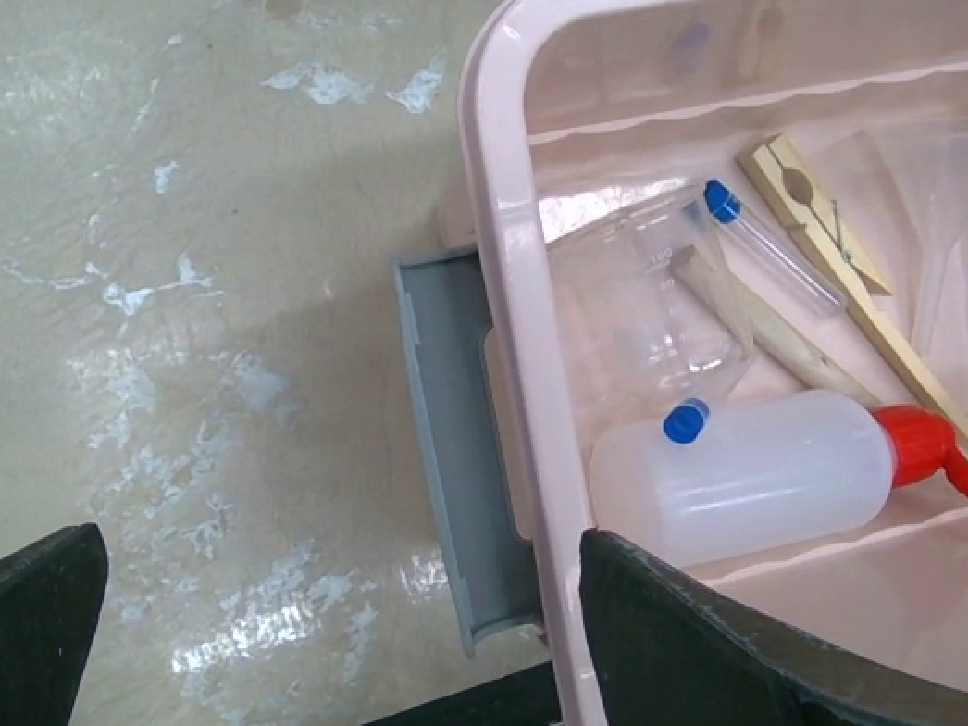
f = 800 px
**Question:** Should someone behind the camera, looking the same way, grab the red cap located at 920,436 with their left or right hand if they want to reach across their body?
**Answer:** Left.

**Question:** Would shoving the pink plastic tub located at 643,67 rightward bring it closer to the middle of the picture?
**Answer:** No.

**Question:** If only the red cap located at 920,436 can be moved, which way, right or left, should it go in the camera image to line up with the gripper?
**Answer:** Left.

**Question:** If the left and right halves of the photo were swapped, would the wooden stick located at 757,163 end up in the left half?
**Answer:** Yes.

